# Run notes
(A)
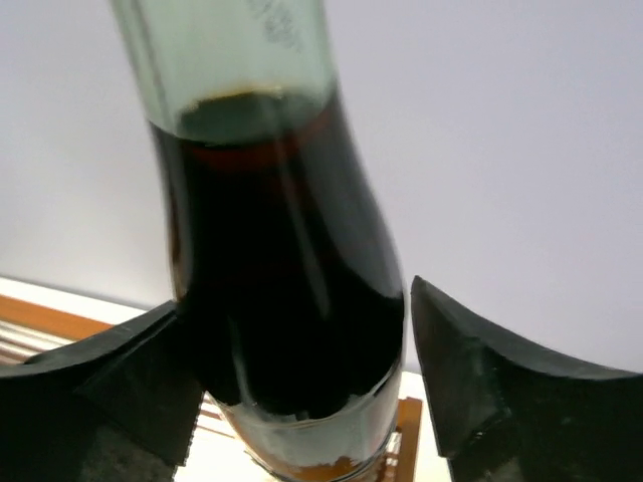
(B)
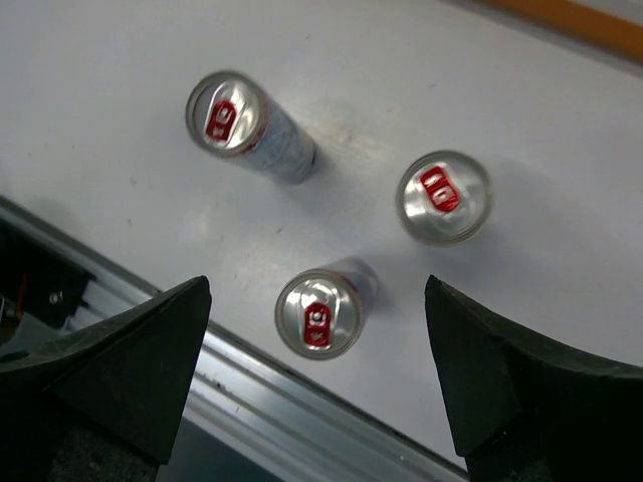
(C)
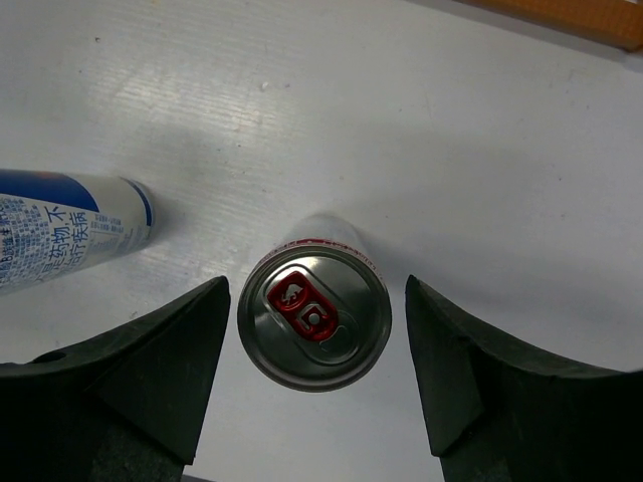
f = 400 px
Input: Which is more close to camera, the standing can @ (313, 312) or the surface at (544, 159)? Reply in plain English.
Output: It's the standing can @ (313, 312).
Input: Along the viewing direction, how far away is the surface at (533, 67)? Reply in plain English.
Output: That's 24.6 cm.
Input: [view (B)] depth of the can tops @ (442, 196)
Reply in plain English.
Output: The depth is 21.1 cm.
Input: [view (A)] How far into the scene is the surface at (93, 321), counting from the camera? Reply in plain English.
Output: I'd say 31.3 cm.
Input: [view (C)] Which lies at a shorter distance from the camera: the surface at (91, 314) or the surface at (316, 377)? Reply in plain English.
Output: The surface at (316, 377) sits closer.
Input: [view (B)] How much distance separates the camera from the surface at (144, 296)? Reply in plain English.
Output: Maybe 39.6 cm.
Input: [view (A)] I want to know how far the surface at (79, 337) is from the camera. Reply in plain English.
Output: It's roughly 29.9 cm from the lens.
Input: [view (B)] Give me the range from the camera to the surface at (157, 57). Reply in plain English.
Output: It's about 39.4 cm away.
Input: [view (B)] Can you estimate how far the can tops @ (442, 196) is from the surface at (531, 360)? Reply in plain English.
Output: ~14.7 cm
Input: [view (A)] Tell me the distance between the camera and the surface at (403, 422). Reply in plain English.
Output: That's 23.3 cm.
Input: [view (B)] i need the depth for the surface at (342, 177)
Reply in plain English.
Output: Somewhere near 35.6 cm.
